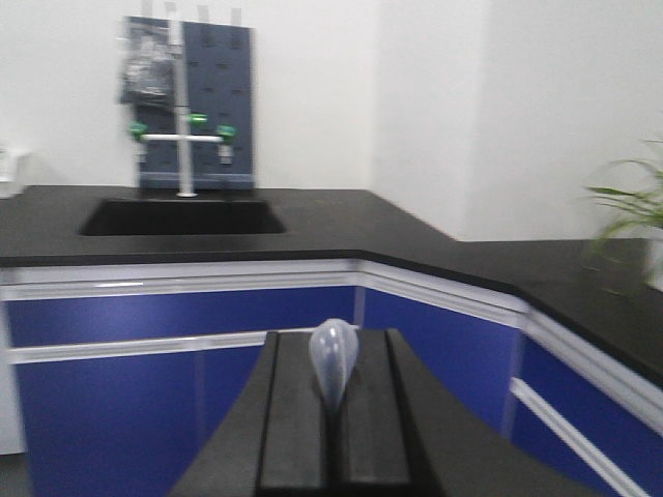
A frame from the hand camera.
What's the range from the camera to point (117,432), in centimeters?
118.4 centimeters.
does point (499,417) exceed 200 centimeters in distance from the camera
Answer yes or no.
No.
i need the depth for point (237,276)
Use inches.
45.9 inches.
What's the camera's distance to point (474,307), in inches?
43.0 inches.
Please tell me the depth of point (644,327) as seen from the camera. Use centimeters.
89.4 centimeters.
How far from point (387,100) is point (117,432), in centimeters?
127.5 centimeters.
